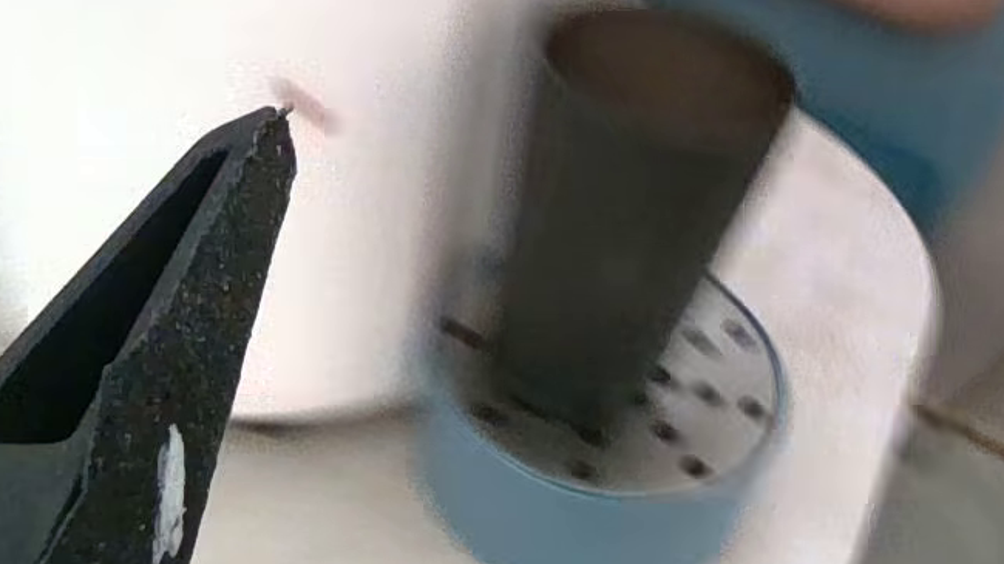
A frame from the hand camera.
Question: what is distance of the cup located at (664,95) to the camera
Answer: 32.7 cm.

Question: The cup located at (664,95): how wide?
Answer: 6.1 cm.

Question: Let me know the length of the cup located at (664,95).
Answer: 13.6 cm.

